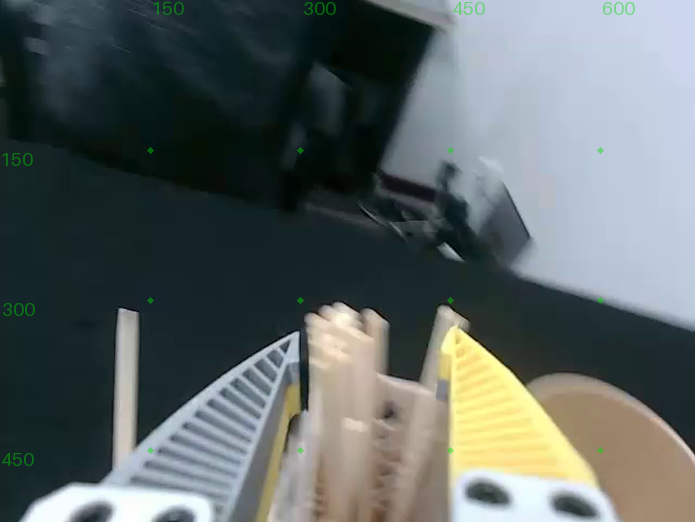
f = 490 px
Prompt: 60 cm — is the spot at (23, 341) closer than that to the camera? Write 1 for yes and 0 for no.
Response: 1

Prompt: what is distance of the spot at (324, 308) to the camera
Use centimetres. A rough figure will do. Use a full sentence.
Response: Measured from the camera, the spot at (324, 308) is 43 cm away.

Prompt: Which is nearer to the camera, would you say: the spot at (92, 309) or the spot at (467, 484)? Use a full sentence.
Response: Out of the spot at (92, 309) and the spot at (467, 484), closest to the camera is the spot at (467, 484).

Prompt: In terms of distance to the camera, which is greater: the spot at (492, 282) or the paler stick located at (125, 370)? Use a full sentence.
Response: Of the spot at (492, 282) and the paler stick located at (125, 370), the one farther from the camera is the spot at (492, 282).

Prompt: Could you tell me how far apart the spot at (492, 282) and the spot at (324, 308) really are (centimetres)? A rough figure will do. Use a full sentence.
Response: Measured in 3D, the distance from the spot at (492, 282) to the spot at (324, 308) is 20 cm.

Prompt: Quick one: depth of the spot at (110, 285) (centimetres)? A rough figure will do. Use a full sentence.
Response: The camera sees the spot at (110, 285) at a depth of 38 cm.

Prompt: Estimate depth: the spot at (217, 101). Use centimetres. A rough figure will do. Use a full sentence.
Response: Looking through the camera, the spot at (217, 101) is about 63 cm away.

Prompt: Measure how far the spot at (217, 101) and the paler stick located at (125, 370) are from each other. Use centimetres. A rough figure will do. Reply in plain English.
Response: Straight-line distance, the spot at (217, 101) to the paler stick located at (125, 370): 40 cm.

